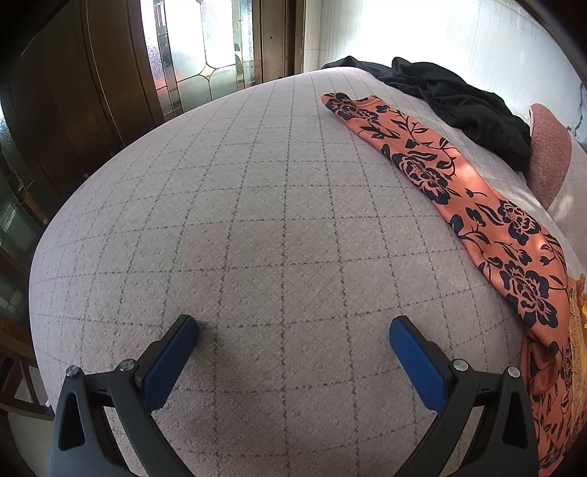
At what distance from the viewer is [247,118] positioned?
0.788ft

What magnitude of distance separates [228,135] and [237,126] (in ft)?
0.081

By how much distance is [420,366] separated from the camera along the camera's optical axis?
7.3cm

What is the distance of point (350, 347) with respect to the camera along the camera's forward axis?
0.354ft

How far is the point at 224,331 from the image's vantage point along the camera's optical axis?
0.110 metres

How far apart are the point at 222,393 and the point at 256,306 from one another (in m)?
0.051

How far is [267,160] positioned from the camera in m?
0.189

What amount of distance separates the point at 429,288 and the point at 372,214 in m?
0.068

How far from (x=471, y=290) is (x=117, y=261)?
10.35 inches

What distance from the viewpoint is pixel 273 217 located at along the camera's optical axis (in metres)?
0.153

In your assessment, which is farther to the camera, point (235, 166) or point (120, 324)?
point (235, 166)

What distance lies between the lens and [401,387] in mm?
95

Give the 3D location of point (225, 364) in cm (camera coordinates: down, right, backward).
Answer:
(5.7, -3.4, -10.0)

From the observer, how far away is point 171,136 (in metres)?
0.222

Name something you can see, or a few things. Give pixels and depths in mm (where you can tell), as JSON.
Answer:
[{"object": "orange floral garment", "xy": [473, 205], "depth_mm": 173}, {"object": "checked bedspread", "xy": [234, 205], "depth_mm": 158}, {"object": "black clothing", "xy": [462, 98]}]

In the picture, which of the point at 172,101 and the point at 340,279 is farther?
the point at 172,101

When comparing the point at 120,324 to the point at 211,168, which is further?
the point at 211,168

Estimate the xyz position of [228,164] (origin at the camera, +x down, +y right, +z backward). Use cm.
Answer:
(-7.9, -5.8, -18.6)
